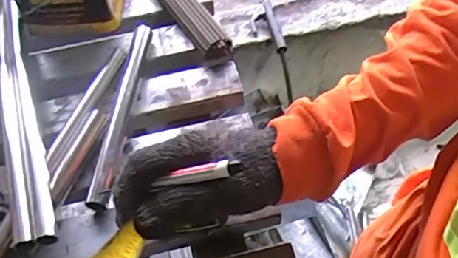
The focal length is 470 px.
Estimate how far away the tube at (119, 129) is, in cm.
50.1
